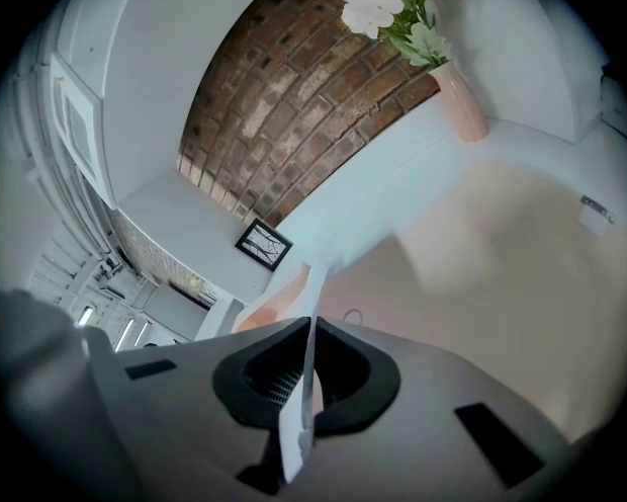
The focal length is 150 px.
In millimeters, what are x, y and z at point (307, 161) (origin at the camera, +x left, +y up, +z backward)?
(15, 252, -392)

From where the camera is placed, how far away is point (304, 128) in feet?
1.07

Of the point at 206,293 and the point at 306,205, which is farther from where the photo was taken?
the point at 206,293

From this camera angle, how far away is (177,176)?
381mm

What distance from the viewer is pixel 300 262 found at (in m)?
0.39

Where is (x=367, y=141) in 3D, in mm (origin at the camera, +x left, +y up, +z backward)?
(-138, 276, -323)

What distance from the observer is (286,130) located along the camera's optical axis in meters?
0.34

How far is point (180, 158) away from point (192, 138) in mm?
121

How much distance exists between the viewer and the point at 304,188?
0.46 metres

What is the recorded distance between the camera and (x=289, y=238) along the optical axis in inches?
20.12

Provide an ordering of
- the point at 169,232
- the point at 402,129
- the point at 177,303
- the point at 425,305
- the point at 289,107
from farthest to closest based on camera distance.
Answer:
the point at 177,303
the point at 169,232
the point at 289,107
the point at 402,129
the point at 425,305

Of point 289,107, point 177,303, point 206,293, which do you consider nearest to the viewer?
point 289,107

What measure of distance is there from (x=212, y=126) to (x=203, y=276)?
0.45 m

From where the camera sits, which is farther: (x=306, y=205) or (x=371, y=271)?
(x=306, y=205)

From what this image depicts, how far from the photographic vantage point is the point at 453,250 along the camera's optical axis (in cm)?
11.9

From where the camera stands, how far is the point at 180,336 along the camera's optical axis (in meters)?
1.50

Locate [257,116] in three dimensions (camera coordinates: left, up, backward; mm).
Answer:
(151, 359, -314)

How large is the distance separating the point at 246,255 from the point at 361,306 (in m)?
0.41

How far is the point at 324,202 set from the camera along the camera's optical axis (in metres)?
0.39

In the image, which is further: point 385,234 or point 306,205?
point 306,205

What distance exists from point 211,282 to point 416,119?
0.61 metres

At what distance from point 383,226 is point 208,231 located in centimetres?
46.7

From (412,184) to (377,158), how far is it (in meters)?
0.11
